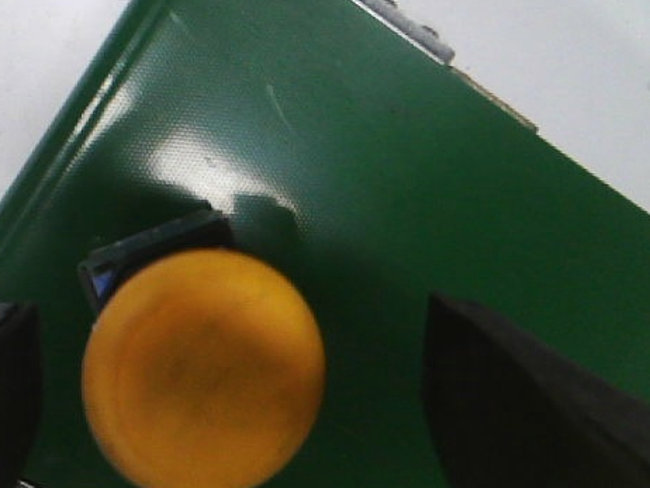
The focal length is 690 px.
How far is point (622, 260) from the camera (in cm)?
19.7
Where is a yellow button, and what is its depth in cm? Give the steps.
Location: (204, 369)
Edges: (82, 375), (324, 375)
Size in the image = 324 - 82 = 242 px
Physical size ≈ 4.2 cm
Depth = focal length × physical size / size in the image = 690 × 4.2 / 242 = 12.0 cm
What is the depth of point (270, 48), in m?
0.18
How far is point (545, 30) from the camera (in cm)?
26.5
